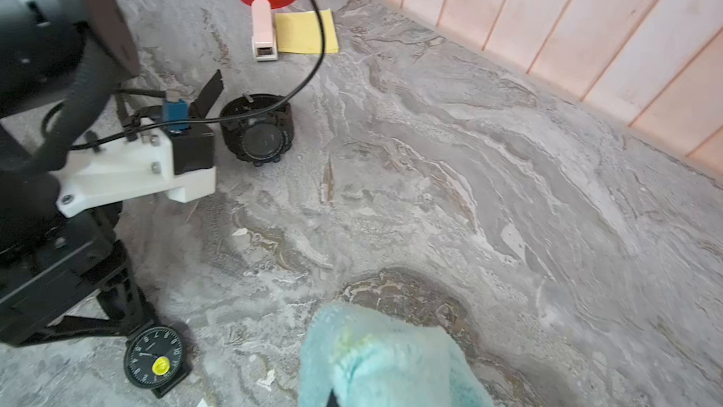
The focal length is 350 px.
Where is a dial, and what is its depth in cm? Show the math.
Location: (154, 355)
Edge pixels: (124, 357), (183, 357)
Size in pixels = 183 - 124 = 59 px
True size ≈ 4.0 cm
Distance from the camera = focal length · true size / size in pixels = 350 · 4.0 / 59 = 23.7 cm
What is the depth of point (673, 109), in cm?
40.9
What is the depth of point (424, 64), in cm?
44.9
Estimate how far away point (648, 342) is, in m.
0.292
